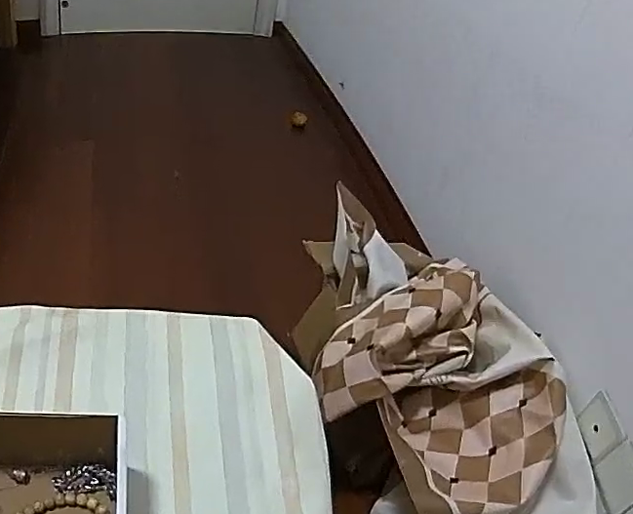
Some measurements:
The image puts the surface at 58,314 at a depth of twenty inches.
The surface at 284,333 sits forty-seven inches from the camera.
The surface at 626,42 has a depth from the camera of thirty inches.
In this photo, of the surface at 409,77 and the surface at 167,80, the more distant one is the surface at 167,80.
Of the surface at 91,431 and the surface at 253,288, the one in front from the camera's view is the surface at 91,431.
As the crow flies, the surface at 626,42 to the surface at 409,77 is twenty-eight inches.
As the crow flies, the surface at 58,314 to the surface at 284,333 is twenty-eight inches.
